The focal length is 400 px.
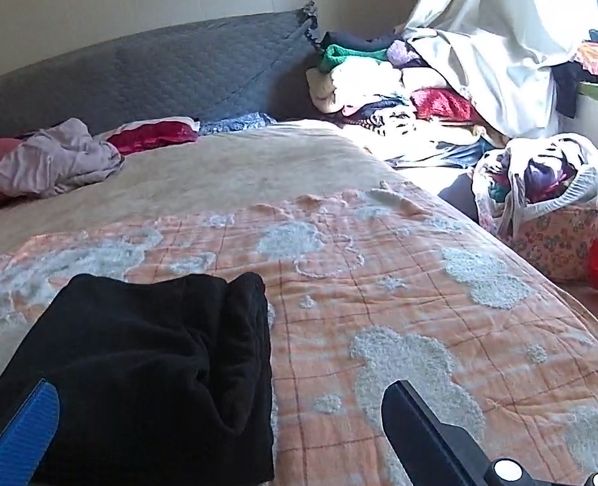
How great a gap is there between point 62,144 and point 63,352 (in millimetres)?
1156

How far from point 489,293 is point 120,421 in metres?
0.361

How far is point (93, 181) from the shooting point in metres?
1.161

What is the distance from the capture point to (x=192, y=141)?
64.73 inches

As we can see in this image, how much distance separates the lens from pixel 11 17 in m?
1.742

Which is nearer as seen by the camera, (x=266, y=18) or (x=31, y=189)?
(x=31, y=189)

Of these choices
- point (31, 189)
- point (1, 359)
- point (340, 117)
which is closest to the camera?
point (1, 359)

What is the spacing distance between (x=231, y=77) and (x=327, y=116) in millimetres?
543

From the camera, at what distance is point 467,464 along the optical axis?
0.230 ft

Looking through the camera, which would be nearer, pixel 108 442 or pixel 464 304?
pixel 108 442

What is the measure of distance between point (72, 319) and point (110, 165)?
1.102 m

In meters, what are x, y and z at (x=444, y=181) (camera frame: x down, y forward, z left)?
(-0.257, 1.591, -0.612)

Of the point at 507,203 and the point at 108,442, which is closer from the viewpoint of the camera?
the point at 108,442

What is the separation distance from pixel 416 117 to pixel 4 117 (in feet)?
7.161

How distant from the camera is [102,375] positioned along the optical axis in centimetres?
22.4

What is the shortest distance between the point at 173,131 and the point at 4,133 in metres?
1.137

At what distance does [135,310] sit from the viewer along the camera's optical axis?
1.127 feet

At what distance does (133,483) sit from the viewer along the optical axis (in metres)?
0.193

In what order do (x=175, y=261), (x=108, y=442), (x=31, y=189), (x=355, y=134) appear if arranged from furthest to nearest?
(x=355, y=134) > (x=31, y=189) > (x=175, y=261) > (x=108, y=442)

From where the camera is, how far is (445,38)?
1615 mm

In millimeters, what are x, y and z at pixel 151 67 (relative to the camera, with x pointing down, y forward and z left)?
(-954, 1901, 743)

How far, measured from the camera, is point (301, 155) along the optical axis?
113.0 centimetres

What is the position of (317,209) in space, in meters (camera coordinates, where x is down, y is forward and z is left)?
(-0.057, 0.678, -0.032)
